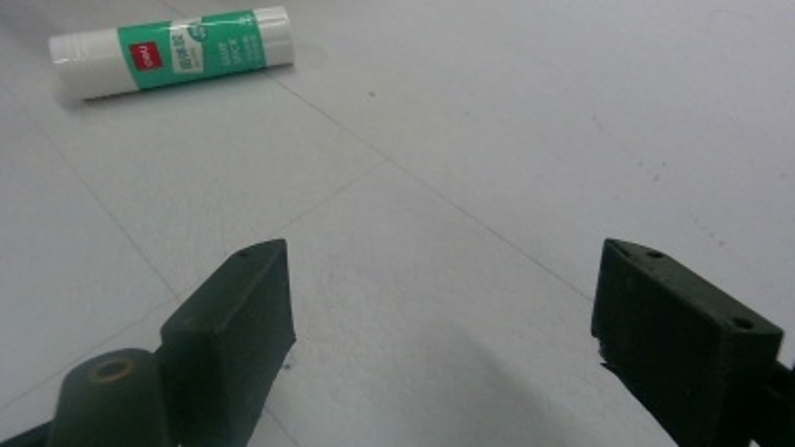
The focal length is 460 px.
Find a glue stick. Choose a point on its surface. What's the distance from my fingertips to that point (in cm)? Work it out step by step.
Where the fingertips would meet: pixel (437, 278), depth: about 11.2 cm
Glue stick: pixel (126, 59), depth: about 19.0 cm
Ahead = object depth - fingertip depth = 19.0 - 11.2 = 7.8 cm
Right of the fingertips: about -12.4 cm
Down from the fingertips: about -8.6 cm
Total distance = sqrt(ahead^2 + right^2 + down^2) = sqrt(7.8^2 + (-12.4)^2 + (-8.6)^2) = 17.0 cm
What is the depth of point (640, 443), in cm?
12.3
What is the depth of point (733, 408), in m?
0.067
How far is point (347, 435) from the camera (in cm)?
12.1
